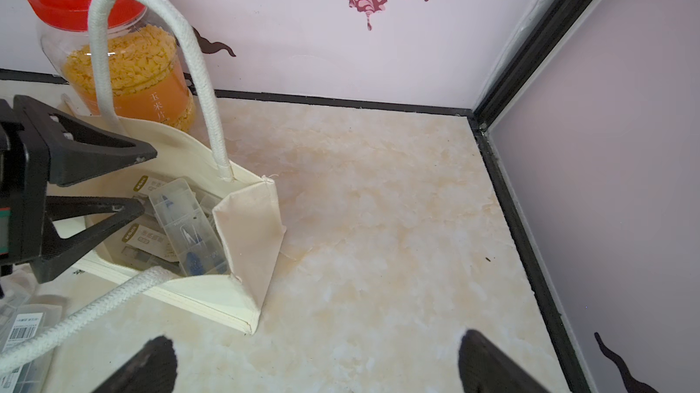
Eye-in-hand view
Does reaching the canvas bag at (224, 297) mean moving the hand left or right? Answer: left
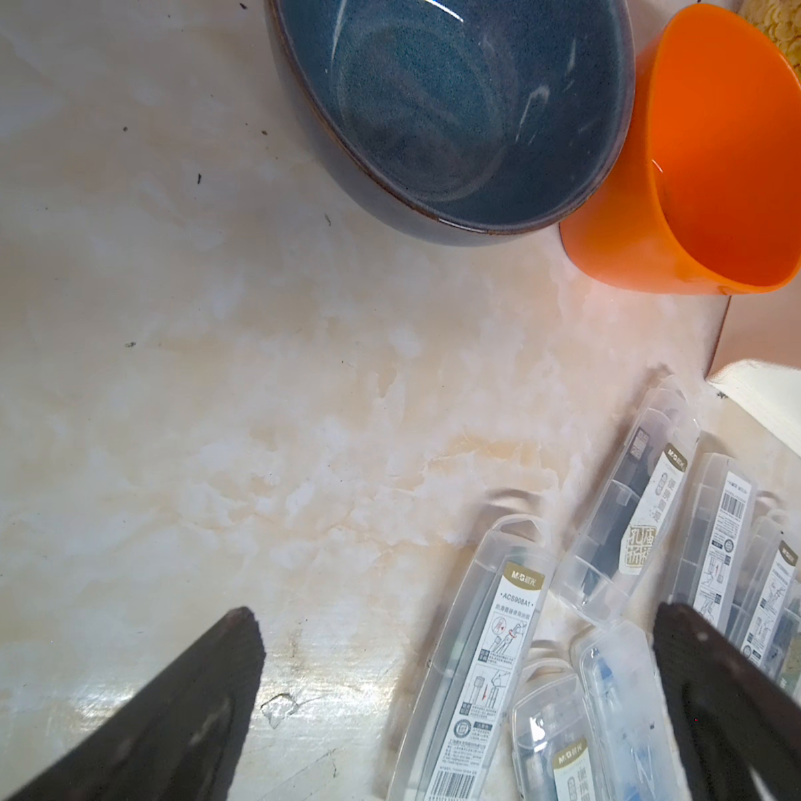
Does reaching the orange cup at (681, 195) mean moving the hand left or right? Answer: right
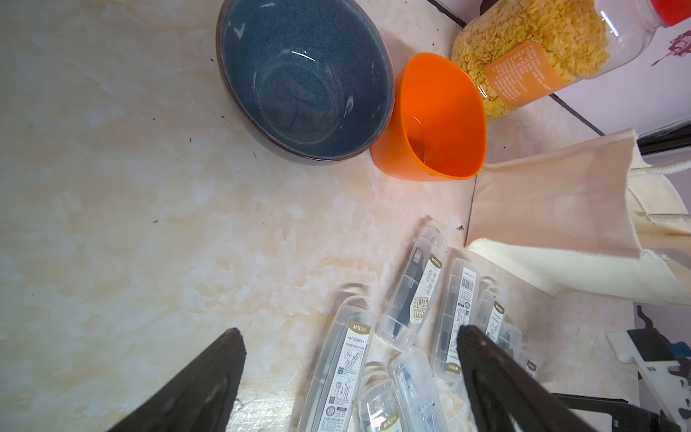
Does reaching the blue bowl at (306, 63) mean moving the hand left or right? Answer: left
